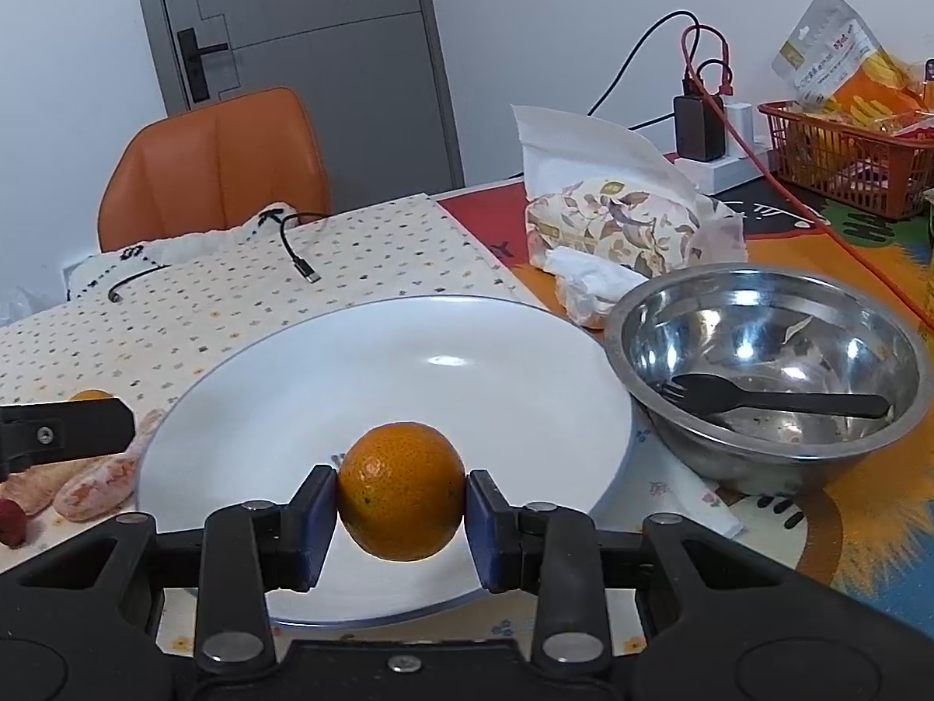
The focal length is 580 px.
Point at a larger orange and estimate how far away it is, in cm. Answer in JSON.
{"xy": [402, 500], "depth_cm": 12.5}
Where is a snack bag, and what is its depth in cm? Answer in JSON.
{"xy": [612, 224], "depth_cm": 34.3}
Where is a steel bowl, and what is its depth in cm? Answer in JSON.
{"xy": [768, 364], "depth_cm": 23.8}
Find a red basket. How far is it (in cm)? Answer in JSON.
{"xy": [855, 155], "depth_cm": 40.7}
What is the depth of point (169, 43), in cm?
148.5
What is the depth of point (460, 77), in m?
1.658
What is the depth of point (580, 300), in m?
0.321
